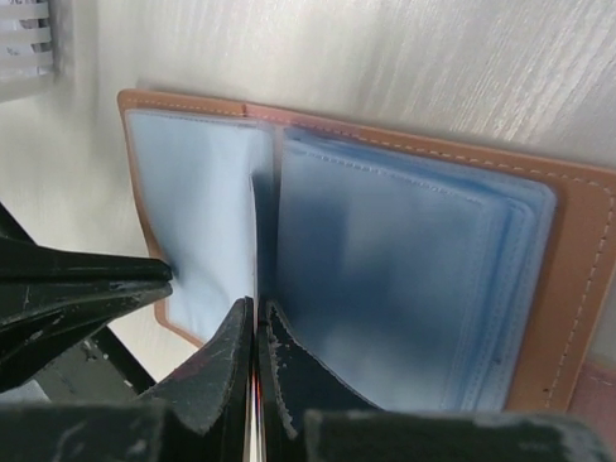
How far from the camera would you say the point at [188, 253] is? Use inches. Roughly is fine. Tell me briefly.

Measured from the camera, the point at [188, 253] is 7 in away.

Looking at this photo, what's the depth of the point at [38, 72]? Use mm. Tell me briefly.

In camera coordinates, the point at [38, 72] has a depth of 206 mm.

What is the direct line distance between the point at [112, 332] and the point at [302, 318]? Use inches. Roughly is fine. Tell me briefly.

The straight-line distance between the point at [112, 332] and the point at [302, 318] is 6 in.

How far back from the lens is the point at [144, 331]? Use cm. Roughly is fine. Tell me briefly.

The z-distance from the camera to the point at [144, 331] is 24 cm.

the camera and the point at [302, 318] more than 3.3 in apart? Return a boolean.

true

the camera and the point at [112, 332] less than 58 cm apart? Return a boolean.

true

